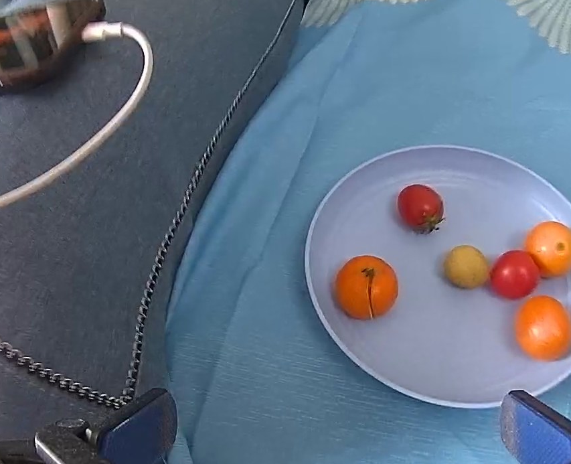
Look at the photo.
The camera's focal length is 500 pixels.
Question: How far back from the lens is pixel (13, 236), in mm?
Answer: 196 mm

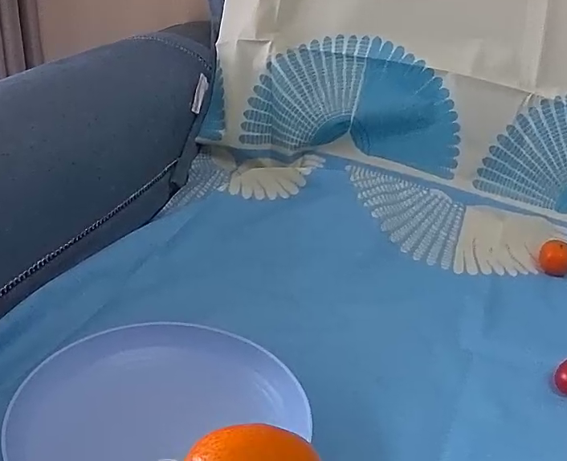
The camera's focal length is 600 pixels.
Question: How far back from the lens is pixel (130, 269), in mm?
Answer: 525 mm

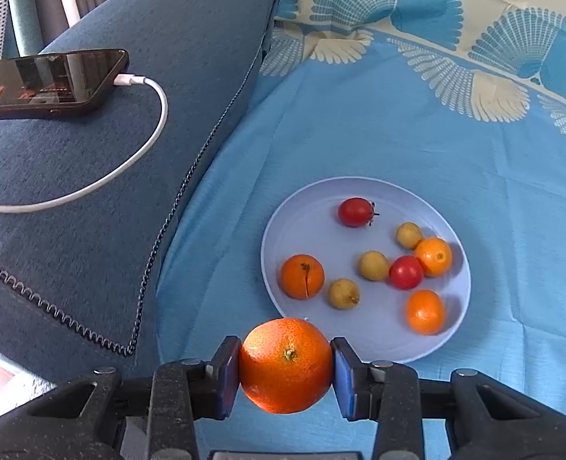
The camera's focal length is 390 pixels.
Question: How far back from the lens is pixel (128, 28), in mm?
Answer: 305 mm

